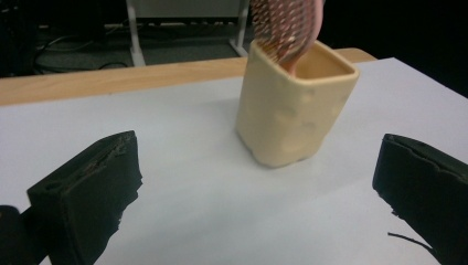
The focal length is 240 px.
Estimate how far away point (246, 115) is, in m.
0.252
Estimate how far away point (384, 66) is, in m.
0.504
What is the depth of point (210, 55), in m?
1.736
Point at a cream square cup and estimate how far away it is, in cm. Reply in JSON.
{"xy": [291, 106], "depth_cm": 19.8}
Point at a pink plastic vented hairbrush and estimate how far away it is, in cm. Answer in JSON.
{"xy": [286, 19], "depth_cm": 19.0}
